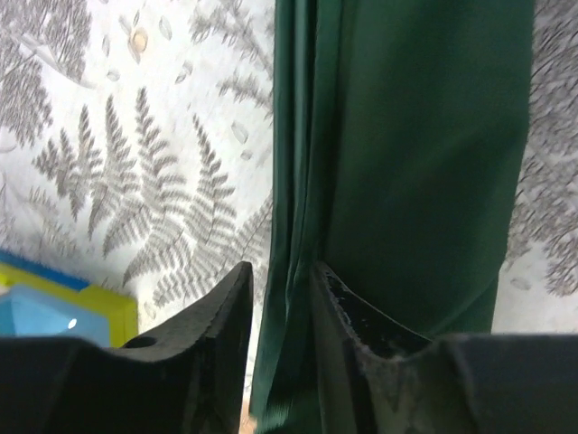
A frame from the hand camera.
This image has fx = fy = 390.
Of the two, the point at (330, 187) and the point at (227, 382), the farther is the point at (330, 187).
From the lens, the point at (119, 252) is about 7.9 inches away.
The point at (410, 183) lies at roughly 5.2 inches from the camera.
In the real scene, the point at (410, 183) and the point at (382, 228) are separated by 0.7 inches, point to point.
